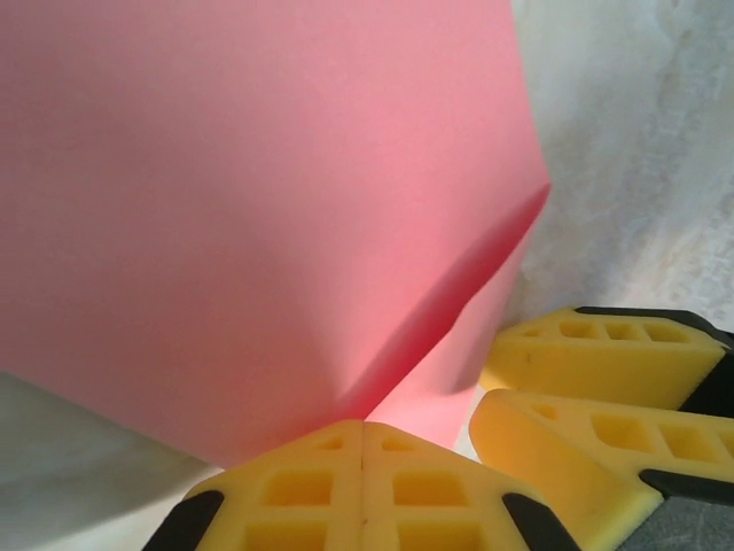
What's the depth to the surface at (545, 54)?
3.9 inches
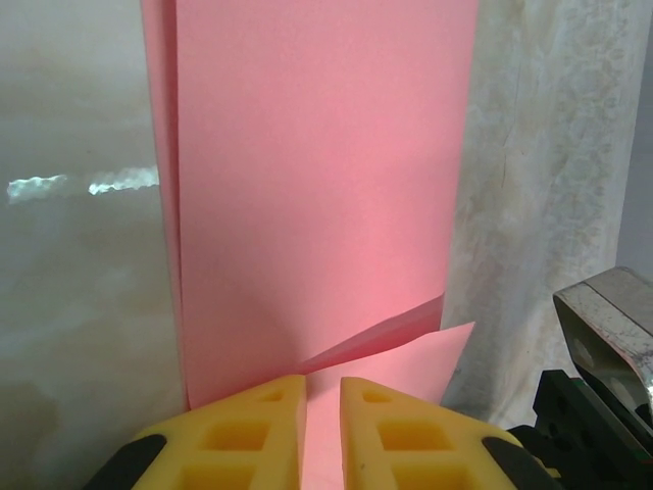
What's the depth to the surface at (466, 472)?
2.2 inches
